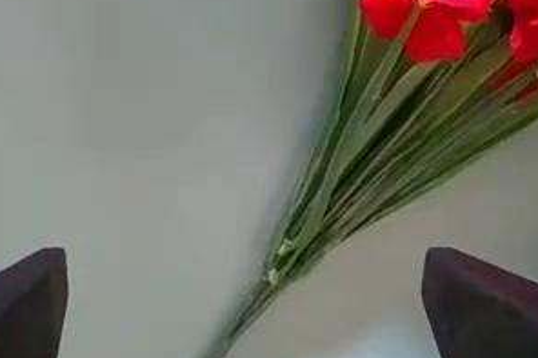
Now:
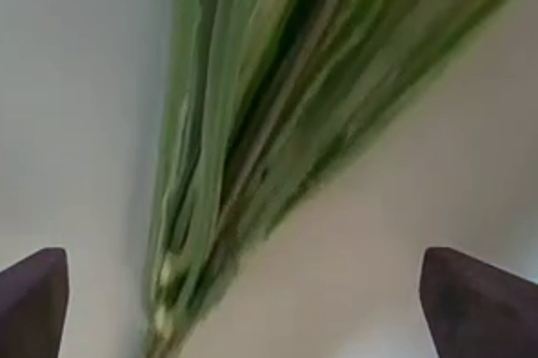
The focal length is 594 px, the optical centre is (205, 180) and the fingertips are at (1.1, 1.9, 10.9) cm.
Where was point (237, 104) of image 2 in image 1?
[342, 170]
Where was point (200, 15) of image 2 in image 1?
[336, 123]
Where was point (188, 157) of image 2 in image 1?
[312, 188]
